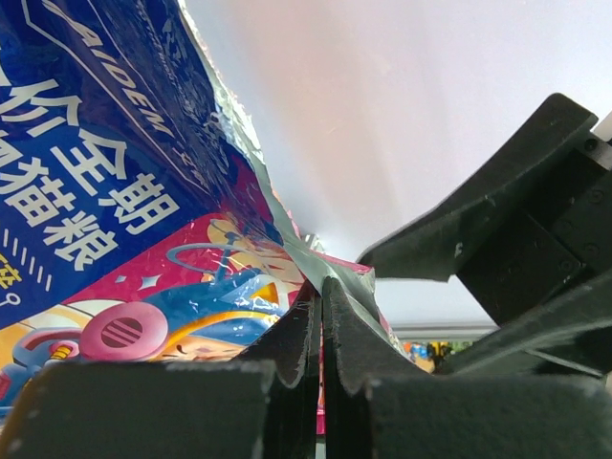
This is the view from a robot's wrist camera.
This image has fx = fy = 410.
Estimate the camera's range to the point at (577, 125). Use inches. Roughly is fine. approx. 7 in
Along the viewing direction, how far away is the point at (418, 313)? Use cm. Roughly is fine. approx. 82 cm
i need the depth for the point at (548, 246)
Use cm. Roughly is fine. approx. 18 cm
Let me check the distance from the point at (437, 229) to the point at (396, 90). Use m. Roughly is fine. approx. 0.44 m
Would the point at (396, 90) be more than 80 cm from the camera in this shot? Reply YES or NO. NO
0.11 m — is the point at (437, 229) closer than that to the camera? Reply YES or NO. NO
